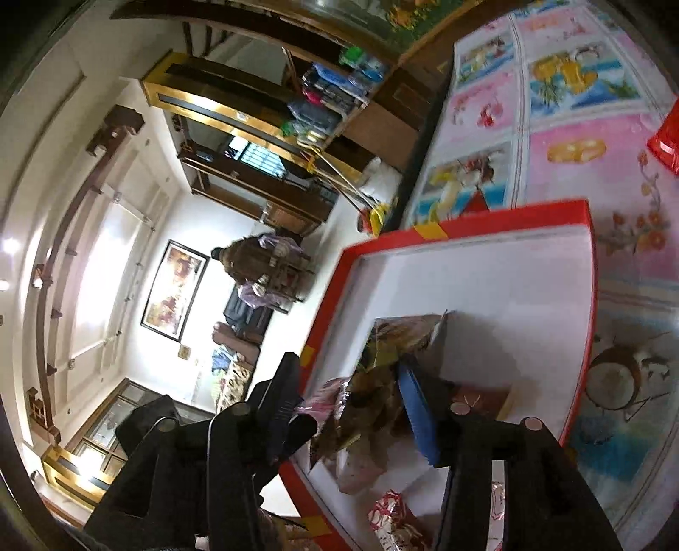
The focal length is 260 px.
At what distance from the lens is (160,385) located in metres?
3.93

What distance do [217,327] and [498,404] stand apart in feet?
15.42

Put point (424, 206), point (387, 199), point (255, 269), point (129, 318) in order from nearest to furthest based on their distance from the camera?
point (424, 206)
point (387, 199)
point (255, 269)
point (129, 318)

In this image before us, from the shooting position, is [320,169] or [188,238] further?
[188,238]

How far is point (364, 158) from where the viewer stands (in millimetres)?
1907

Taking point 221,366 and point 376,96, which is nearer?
point 376,96

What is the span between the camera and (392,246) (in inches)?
9.33

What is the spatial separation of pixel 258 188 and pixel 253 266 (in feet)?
4.09

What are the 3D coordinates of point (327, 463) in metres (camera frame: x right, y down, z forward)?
(-0.018, 0.163, 0.208)

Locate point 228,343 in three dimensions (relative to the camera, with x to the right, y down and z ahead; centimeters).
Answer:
(-201.6, 88.1, 406.2)

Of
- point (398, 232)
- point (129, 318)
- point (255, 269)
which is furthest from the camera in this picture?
point (129, 318)

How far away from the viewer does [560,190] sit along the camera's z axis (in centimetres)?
11.9

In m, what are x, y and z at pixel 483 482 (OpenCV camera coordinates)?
(0.034, 0.047, 0.044)

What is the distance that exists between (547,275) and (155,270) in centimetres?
534.6

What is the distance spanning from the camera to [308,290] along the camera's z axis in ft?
10.56

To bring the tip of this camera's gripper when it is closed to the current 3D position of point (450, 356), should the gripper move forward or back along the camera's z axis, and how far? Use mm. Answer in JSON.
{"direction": "forward", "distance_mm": 23}

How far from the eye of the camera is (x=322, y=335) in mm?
291

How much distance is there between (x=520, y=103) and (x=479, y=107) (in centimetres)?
7.0

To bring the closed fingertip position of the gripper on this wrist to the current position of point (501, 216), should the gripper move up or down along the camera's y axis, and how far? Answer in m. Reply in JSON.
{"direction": "up", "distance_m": 0.080}

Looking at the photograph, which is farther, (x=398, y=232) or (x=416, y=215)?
(x=416, y=215)

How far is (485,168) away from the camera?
19.1 cm

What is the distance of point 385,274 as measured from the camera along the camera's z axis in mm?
249

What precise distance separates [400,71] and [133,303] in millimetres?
5293

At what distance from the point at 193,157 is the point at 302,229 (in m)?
2.14

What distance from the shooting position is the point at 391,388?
132mm

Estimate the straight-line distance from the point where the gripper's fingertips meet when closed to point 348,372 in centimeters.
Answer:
11.2

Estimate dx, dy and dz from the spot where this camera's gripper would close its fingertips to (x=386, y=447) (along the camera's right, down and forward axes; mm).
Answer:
(26, 71, 26)
